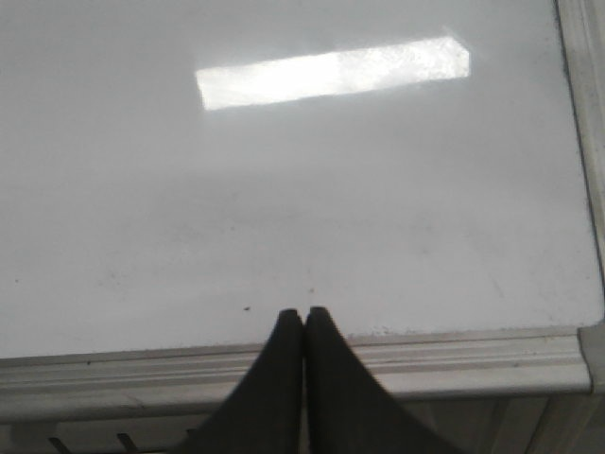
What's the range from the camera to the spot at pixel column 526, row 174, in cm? 17.8 cm
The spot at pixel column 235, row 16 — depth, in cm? 18.8 cm
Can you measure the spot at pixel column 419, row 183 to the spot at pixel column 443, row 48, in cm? 5.5 cm
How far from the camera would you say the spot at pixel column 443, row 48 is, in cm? 18.5 cm
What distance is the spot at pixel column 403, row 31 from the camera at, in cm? 18.6 cm
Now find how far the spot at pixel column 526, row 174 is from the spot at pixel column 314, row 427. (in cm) 13.7 cm
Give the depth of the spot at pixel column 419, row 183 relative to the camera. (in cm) 18.0 cm
